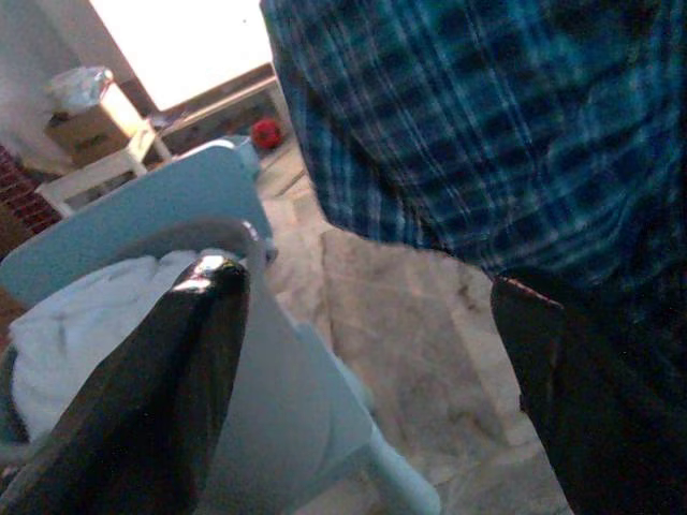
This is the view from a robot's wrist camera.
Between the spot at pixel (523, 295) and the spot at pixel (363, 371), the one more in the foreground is the spot at pixel (523, 295).
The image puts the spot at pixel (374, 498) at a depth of 80.7 cm.
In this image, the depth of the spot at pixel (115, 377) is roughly 6.0 cm.
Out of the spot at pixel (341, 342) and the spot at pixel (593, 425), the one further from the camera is the spot at pixel (341, 342).
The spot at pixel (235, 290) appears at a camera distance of 8.6 cm.
